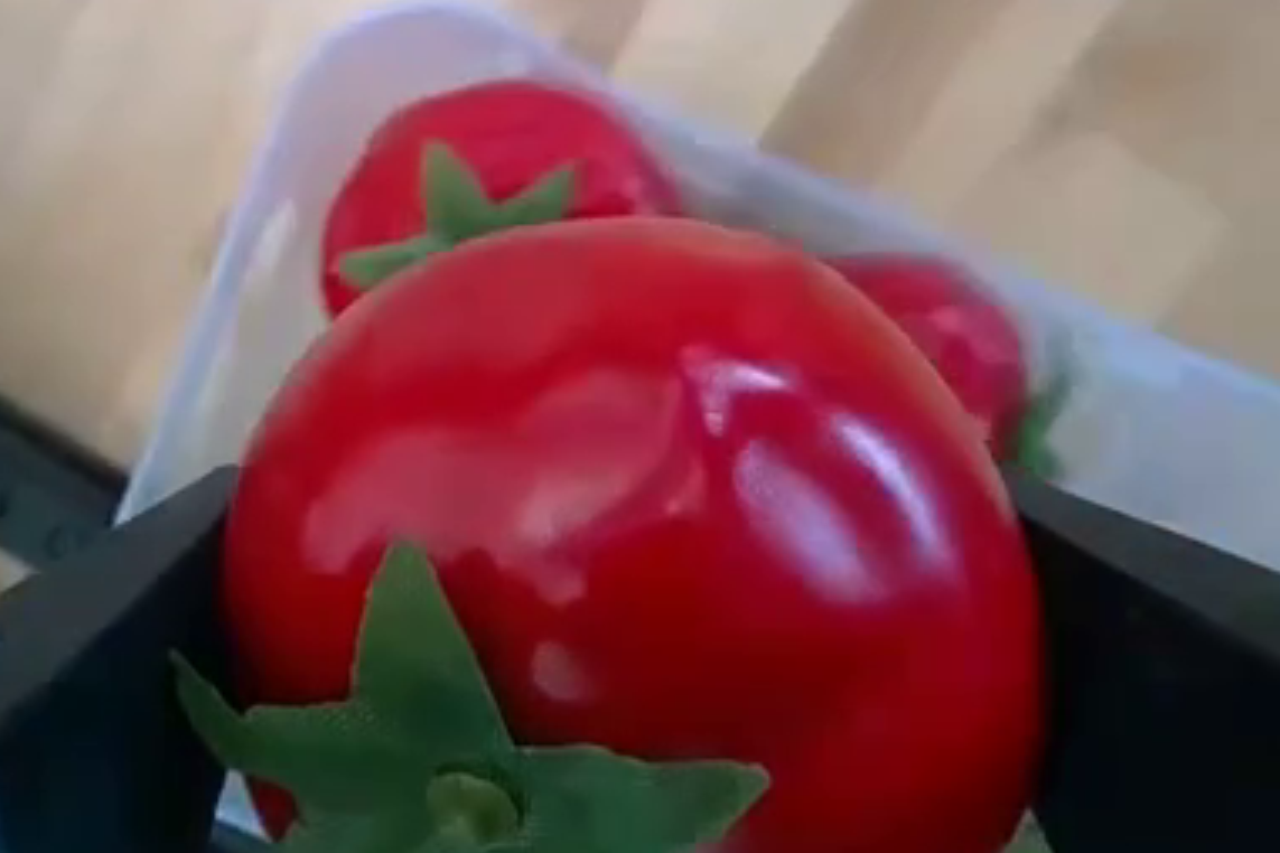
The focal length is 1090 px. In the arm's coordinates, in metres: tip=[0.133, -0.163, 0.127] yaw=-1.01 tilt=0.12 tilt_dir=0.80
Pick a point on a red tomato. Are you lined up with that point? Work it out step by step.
Red tomato: at (619, 408)
Going straight down, the gripper lands at: (590, 519)
Error right in the image ≈ 0.000 m
Error up in the image ≈ 0.021 m
Image right, in the arm's axes = (cos(yaw), sin(yaw)) = (cos(-1.01), sin(-1.01)) = (0.532, -0.847)
Image up, in the arm's axes = (-sin(yaw), cos(yaw)) = (0.847, 0.532)
Move = error right × image right + error up × image up = 0.000 × (0.532, -0.847) + 0.021 × (0.847, 0.532) = (0.018, 0.011) m
Goal = tip + move = (0.133, -0.163) + (0.018, 0.011) = (0.151, -0.152) m
Distance to move = √(0.018² + 0.011²) = 0.021 m
Lined up (within 0.02 m)? 0.021 ≥ 0.02, so no
